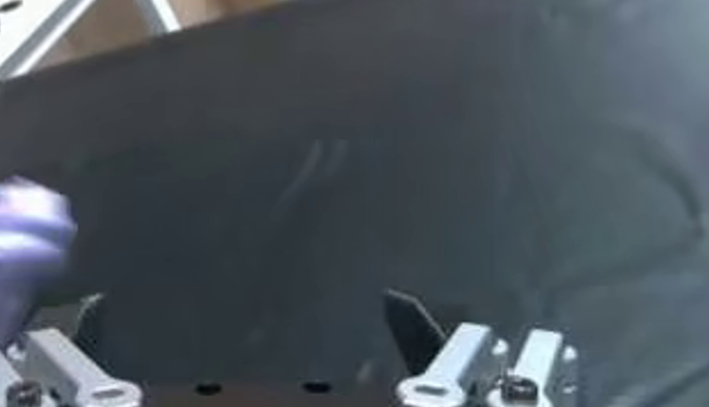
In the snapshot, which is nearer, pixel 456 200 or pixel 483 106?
pixel 456 200

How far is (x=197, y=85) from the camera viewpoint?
596mm

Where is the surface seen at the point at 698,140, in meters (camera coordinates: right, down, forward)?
(0.149, -0.029, 0.363)

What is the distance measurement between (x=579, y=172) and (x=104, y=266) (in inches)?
10.83

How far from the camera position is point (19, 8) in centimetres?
107.3

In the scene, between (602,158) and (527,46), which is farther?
(527,46)

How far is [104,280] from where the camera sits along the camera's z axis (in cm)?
44.1

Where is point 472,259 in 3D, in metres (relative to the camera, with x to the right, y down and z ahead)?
(0.050, 0.024, 0.355)

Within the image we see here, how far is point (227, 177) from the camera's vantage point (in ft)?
1.565

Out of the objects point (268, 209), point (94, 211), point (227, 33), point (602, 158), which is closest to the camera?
point (602, 158)

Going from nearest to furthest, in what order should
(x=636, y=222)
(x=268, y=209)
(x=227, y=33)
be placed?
(x=636, y=222) → (x=268, y=209) → (x=227, y=33)

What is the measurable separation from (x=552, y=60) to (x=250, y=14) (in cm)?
31.0

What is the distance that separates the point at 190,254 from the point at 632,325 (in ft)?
0.762

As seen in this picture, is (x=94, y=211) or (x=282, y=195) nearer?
(x=282, y=195)

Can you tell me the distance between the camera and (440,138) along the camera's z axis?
16.95 inches

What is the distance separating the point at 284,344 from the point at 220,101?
0.260 meters

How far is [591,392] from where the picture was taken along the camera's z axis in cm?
28.8

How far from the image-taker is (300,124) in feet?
1.621

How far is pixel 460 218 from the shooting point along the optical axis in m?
0.378

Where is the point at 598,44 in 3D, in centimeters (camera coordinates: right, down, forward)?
(13.3, -9.0, 44.4)

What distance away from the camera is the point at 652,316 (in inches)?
11.92

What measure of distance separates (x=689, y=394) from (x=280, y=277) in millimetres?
185

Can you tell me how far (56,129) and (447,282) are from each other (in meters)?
0.433
